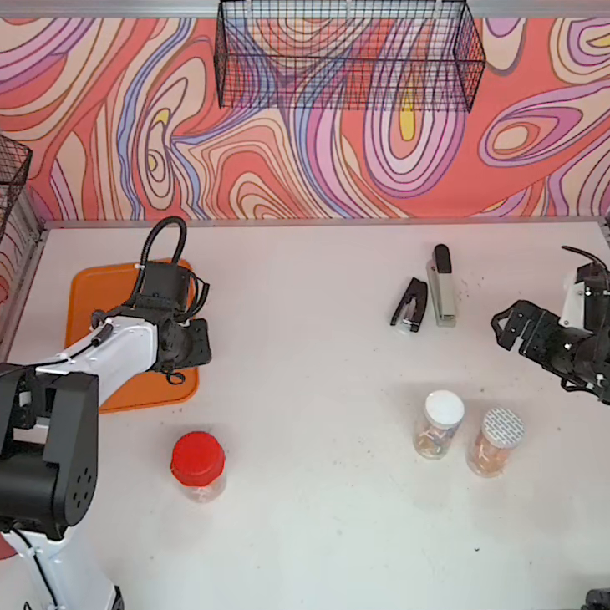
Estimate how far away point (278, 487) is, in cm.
89.4
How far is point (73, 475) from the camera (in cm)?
49.9
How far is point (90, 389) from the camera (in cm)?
51.5
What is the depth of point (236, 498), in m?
0.88
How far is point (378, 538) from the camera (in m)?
0.85
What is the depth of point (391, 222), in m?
1.26
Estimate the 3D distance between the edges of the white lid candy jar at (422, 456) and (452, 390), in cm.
12.2
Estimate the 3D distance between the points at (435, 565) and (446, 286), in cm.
46.2
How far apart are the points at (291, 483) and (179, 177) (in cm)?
61.1
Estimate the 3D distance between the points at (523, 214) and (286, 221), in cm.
49.0
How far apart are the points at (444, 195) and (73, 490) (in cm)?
92.7
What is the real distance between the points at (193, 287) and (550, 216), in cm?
80.5
